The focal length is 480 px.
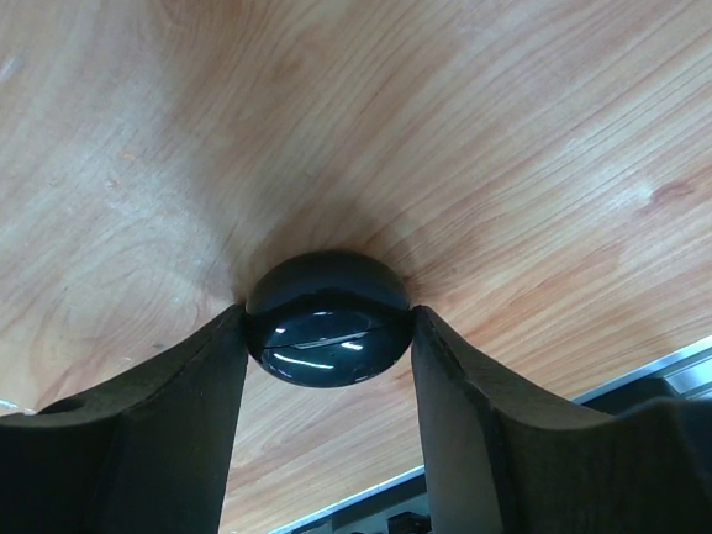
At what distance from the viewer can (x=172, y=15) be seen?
9.0 cm

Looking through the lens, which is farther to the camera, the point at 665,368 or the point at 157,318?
the point at 665,368

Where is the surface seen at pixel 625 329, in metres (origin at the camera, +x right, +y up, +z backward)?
(0.098, -0.023, -0.176)

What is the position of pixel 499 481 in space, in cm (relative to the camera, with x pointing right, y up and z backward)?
(1.9, -2.9, -6.5)

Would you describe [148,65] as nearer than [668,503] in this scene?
No

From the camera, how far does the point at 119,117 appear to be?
0.339 ft

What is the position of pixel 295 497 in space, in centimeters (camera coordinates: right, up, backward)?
(-3.3, -12.6, -26.3)

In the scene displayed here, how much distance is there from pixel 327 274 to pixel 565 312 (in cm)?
8.9

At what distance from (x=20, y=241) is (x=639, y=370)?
0.734ft

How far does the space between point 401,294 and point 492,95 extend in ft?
0.192

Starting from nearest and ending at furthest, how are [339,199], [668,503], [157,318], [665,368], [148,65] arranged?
[668,503] < [148,65] < [339,199] < [157,318] < [665,368]

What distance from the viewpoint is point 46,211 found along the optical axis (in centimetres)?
11.9

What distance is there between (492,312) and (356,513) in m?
0.178

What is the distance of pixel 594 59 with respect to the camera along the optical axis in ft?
0.339

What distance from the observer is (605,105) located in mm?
111

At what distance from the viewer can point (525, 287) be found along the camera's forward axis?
0.155 metres

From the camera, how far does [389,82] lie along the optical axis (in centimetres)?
10.3

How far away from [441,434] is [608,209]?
0.264ft

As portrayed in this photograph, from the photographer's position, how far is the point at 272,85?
0.101m

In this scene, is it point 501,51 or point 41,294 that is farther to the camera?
point 41,294

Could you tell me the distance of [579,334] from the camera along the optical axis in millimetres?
176

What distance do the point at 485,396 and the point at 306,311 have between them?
0.058 m

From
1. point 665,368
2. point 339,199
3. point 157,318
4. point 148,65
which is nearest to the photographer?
point 148,65
